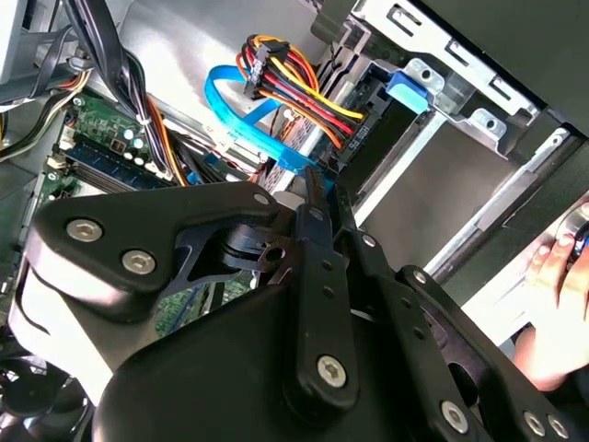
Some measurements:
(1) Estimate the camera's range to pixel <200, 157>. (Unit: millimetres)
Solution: 256 millimetres.
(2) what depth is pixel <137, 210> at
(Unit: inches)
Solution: 3.4 inches.
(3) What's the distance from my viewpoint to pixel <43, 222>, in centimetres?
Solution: 7.0 centimetres.
